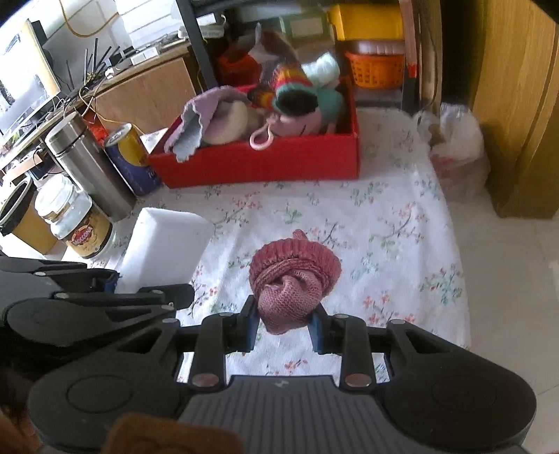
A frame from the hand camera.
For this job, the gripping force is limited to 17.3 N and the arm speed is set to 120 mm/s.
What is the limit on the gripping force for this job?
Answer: The gripping force is limited to 17.3 N.
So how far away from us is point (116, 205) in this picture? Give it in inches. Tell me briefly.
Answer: Estimated at 14 inches.
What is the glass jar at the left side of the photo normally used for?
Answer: It is normally used for storing food or other small contents.
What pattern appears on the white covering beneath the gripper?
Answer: The white covering has a pattern of small pink flowers.
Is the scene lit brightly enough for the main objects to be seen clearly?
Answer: Yes, the scene is well lit and the main objects are clearly visible.
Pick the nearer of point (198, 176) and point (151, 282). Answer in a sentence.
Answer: Point (151, 282) is closer.
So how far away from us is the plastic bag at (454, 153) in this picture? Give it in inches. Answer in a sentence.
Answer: I'd estimate 16 inches.
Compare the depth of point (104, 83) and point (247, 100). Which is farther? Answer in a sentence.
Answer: It's point (104, 83).
